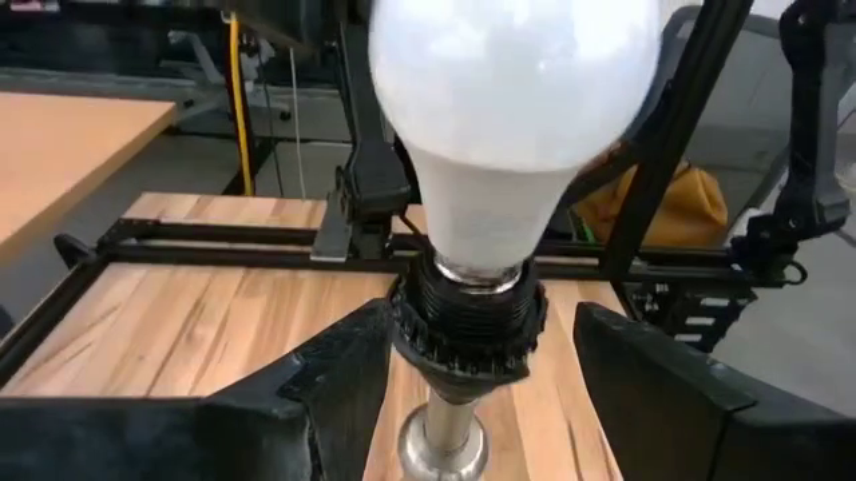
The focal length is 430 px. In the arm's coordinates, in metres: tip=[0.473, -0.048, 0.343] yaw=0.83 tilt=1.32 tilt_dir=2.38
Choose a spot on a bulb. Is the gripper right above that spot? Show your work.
Bulb: at (515, 122)
Going straight down, the gripper lands at: (472, 320)
Gap right in the image ≈ 0.000 m
Gap up in the image ≈ -0.005 m (measured parallel to the ground, though from here the point appears above the landing spot)
Image right, in the arm's axes = (cos(yaw), sin(yaw)) = (cos(0.83), sin(0.83)) = (0.675, 0.738)
Image up, in the arm's axes = (-sin(yaw), cos(yaw)) = (-0.738, 0.675)
Move = gap right × image right + gap up × image up = 0.000 × (0.675, 0.738) + (-0.005) × (-0.738, 0.675) = (0.004, -0.003) m
Target = tip + move = (0.473, -0.048) + (0.004, -0.003) = (0.477, -0.051) m
Distance to move = √(0.004² + (-0.003)²) = 0.005 m
Lined up (within 0.02 m)? 0.005 < 0.02, so yes
